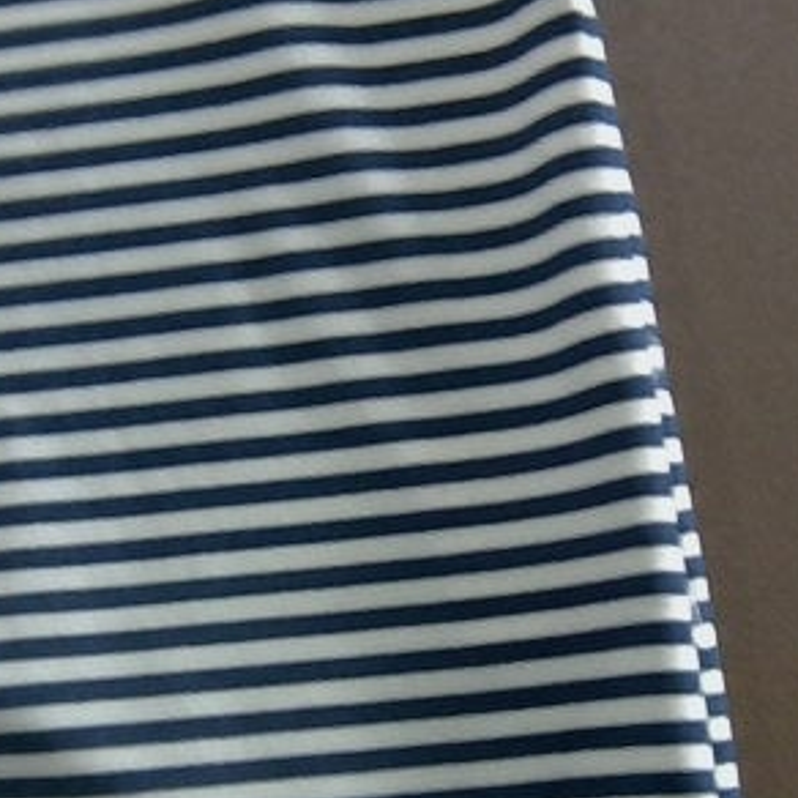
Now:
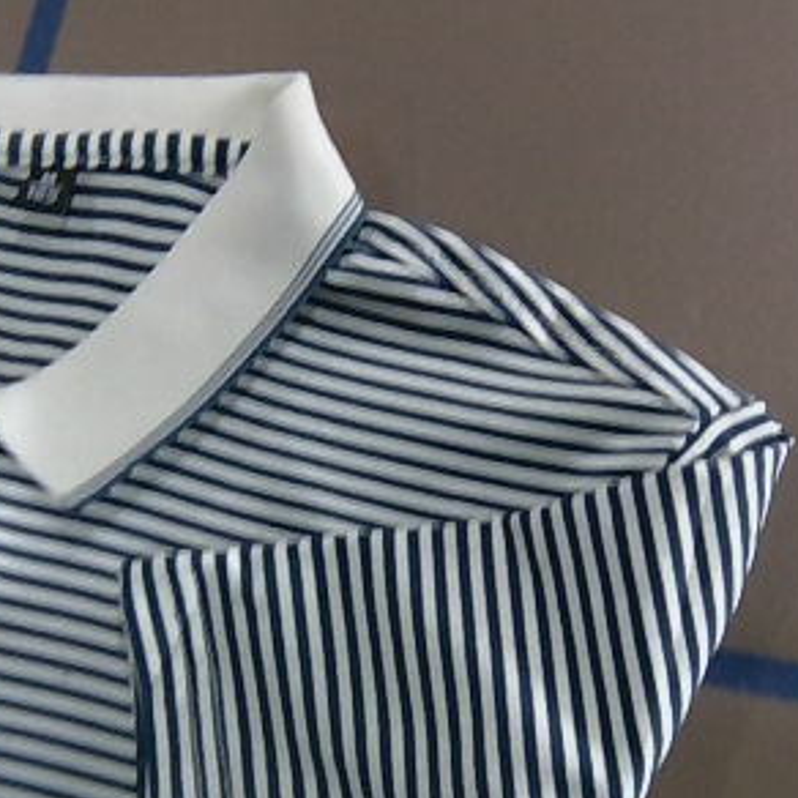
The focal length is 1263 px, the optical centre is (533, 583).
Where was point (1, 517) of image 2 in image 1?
out of view
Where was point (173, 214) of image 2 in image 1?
out of view
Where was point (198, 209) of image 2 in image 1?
out of view
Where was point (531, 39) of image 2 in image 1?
out of view
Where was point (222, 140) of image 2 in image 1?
out of view
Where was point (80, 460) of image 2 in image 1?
out of view
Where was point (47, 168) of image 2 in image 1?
out of view
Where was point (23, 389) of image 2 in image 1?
out of view
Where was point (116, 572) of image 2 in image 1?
out of view
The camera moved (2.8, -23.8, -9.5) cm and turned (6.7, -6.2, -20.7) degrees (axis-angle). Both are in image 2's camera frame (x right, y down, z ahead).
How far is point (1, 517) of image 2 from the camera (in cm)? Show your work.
Same point in image 1: out of view, so can't triangulate
Estimated depth ≈ 33.3 cm
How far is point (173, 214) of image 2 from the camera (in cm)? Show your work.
Same point in image 1: out of view, so can't triangulate
Estimated depth ≈ 34.7 cm
